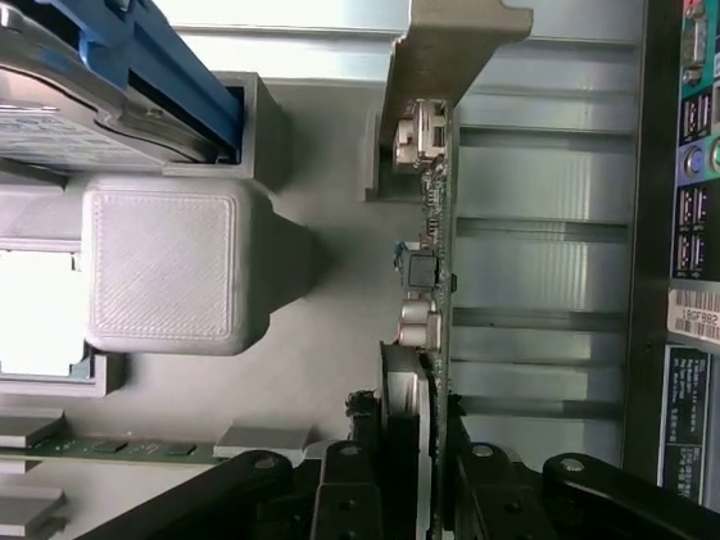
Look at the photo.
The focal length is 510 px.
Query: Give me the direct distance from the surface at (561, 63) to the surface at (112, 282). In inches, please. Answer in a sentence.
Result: The surface at (561, 63) and the surface at (112, 282) are 8.2 inches apart.
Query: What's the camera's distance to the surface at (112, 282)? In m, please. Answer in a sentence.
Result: The surface at (112, 282) is at a depth of 0.079 meters.
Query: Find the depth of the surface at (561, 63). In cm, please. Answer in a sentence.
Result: The surface at (561, 63) sits 21.7 centimeters from the camera.
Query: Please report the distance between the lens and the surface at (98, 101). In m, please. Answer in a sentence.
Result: The z-distance from the camera to the surface at (98, 101) is 0.112 meters.
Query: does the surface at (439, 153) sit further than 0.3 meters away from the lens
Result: no
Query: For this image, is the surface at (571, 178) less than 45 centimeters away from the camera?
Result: yes
